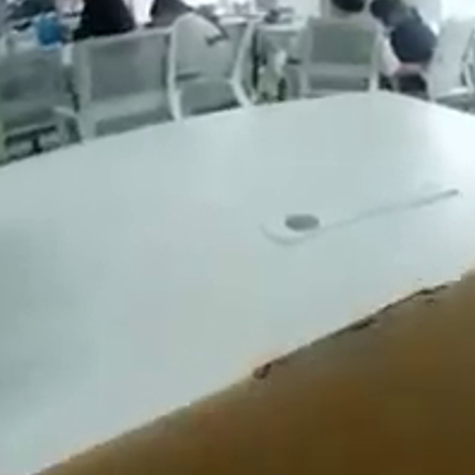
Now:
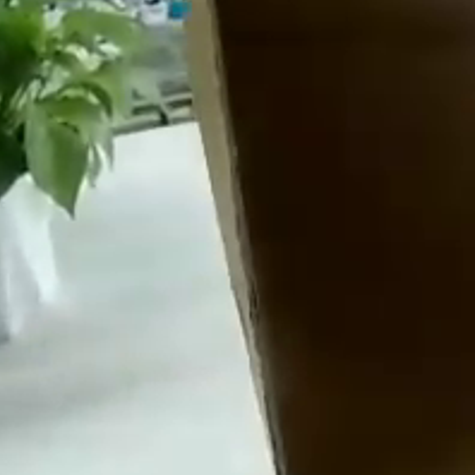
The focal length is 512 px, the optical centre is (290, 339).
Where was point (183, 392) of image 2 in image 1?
[31, 388]
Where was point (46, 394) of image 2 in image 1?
out of view
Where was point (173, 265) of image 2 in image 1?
[24, 285]
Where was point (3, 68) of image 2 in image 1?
out of view
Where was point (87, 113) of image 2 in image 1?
out of view
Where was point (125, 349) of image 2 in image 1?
out of view
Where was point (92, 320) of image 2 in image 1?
out of view
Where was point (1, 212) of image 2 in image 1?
out of view
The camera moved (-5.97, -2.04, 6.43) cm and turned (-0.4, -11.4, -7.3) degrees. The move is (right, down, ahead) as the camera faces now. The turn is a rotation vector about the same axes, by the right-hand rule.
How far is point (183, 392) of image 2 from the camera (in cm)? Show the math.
Same point in image 1: (31, 388)
Lens distortion: too large to triangulate
Depth ≈ 33.0 cm
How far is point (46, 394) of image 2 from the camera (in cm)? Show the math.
Same point in image 1: out of view, so can't triangulate
Depth ≈ 33.0 cm
